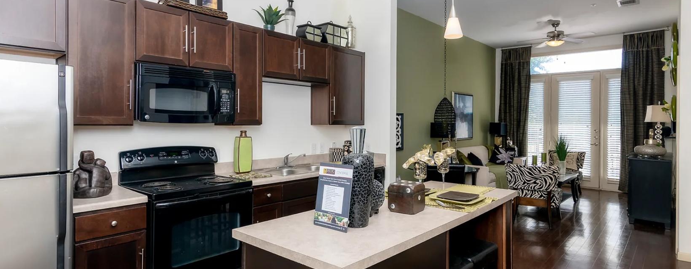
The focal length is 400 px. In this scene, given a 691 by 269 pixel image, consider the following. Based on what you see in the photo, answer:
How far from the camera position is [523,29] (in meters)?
6.89

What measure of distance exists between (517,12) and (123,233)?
5683 mm

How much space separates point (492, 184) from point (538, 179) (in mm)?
1212

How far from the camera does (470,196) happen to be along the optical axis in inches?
83.9

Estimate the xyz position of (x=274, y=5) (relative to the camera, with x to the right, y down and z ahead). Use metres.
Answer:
(-0.69, -1.25, 3.90)

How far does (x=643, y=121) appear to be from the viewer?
22.6 ft

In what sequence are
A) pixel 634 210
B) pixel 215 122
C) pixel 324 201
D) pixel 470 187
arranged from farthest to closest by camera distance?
1. pixel 634 210
2. pixel 215 122
3. pixel 470 187
4. pixel 324 201

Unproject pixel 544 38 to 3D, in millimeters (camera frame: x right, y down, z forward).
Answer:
(3802, -1831, 7709)

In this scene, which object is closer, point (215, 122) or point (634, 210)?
point (215, 122)

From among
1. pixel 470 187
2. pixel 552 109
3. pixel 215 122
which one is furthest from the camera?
pixel 552 109

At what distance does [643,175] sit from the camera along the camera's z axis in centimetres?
498

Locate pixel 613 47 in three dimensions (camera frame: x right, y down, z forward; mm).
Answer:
(4855, -1577, 7283)

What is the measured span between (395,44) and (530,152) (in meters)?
5.51

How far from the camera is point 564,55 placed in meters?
7.90

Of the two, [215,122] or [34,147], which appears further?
[215,122]

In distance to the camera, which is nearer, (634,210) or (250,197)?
(250,197)

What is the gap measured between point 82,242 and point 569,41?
6.58 meters

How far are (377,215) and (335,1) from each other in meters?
3.24

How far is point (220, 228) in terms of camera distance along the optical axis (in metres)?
2.74

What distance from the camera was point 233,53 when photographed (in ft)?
10.3

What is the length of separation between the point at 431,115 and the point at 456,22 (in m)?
3.83

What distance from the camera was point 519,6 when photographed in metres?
5.57

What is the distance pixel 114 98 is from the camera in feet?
8.35
